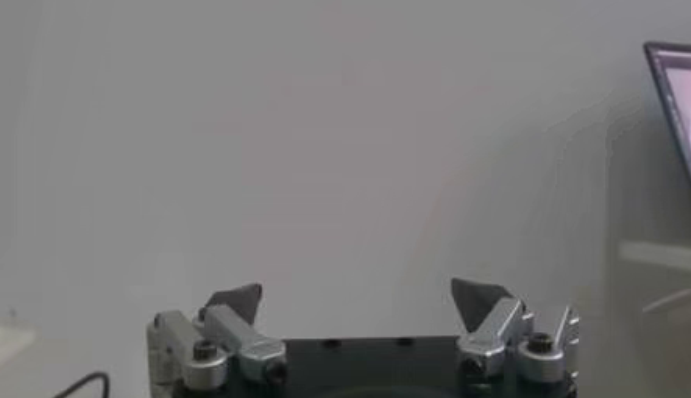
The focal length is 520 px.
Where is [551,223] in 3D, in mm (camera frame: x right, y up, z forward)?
(262, -31, 653)

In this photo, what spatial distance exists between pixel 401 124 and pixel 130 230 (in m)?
0.357

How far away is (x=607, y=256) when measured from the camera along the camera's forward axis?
0.660m

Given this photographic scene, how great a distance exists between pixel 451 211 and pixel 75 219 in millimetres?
460

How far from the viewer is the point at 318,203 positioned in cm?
63.3

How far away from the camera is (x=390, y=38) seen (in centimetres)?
63.3

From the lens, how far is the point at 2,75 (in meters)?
0.610

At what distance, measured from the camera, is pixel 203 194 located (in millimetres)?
630

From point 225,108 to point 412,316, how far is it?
1.127 feet

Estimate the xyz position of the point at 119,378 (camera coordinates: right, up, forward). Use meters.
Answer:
(-0.269, -0.212, 0.613)

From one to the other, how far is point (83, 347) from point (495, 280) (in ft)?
1.656

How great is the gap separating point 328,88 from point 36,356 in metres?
0.474

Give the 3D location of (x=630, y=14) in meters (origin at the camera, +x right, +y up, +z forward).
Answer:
(0.374, 0.241, 0.660)

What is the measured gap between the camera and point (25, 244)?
61.7 centimetres

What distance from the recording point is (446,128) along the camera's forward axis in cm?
64.0

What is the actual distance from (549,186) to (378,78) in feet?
0.843

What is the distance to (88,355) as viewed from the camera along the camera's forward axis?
611 millimetres

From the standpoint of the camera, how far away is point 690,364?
664mm
